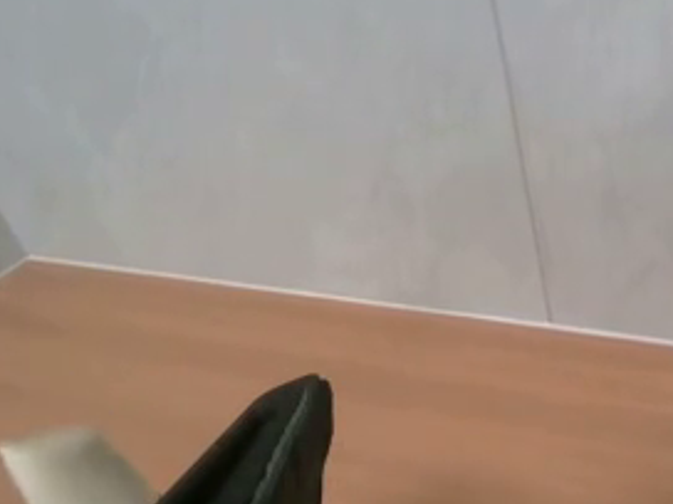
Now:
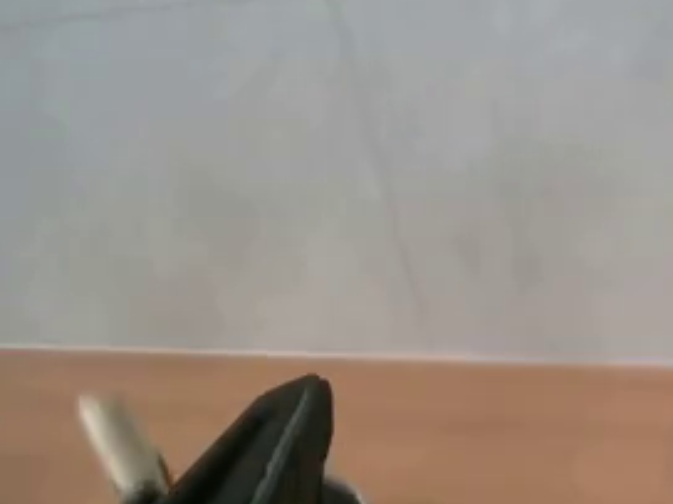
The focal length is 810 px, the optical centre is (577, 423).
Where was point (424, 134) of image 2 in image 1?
[570, 58]
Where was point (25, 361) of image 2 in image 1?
[105, 285]
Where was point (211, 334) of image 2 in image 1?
[301, 274]
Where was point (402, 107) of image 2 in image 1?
[545, 21]
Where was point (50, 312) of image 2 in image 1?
[131, 233]
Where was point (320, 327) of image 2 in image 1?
[423, 278]
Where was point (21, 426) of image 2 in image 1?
[94, 365]
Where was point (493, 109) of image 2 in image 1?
[664, 31]
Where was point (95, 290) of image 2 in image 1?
[177, 213]
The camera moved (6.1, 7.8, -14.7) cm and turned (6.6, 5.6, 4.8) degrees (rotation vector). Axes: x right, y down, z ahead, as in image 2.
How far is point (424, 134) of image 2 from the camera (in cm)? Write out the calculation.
In image 1: (570, 58)
Lens distortion: small
Corrected for the turn = (570, 58) rotated by (-6.6, -5.6, -4.8) degrees = (467, 168)
Shift in x = 467 - 424 = 43 px
Pixels from centre = 467 - 577 = -110 px
Depth = (focal length * move right - pixels from centre * move ahead) / shift = (810 * 6.1 - (-110) * (-14.7)) / 43 = (4941 - 1617) / 43 = 3324 / 43 = 77.3 cm
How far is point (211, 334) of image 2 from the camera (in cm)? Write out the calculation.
In image 1: (301, 274)
Lens distortion: small
Corrected for the turn = (301, 274) rotated by (-6.6, -5.6, -4.8) degrees = (206, 392)
Shift in y = 392 - 334 = 58 px
Pixels from centre = 392 - 423 = -31 px
Depth = (focal length * move down - pixels from centre * move ahead) / shift = (810 * 7.8 - (-31) * (-14.7)) / 58 = (6318 - 455.7) / 58 = 5862.3 / 58 = 101.1 cm
